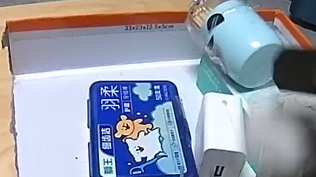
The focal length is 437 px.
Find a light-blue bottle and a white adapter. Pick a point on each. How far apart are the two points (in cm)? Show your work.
Light-blue bottle: at (238, 45), depth ≈ 28.0 cm
White adapter: at (221, 136), depth ≈ 25.1 cm
Difference across the image ≈ 5.9 cm
Depth difference = 28.0 − 25.1 = 2.9 cm
Straight-line distance = √(difference across the image² + depth difference²) = √(5.9² + 2.9²) = 6.6 cm
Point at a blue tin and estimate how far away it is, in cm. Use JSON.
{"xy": [138, 144], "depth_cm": 24.6}
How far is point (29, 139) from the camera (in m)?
0.276
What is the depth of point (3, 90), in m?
0.308
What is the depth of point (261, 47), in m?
0.275
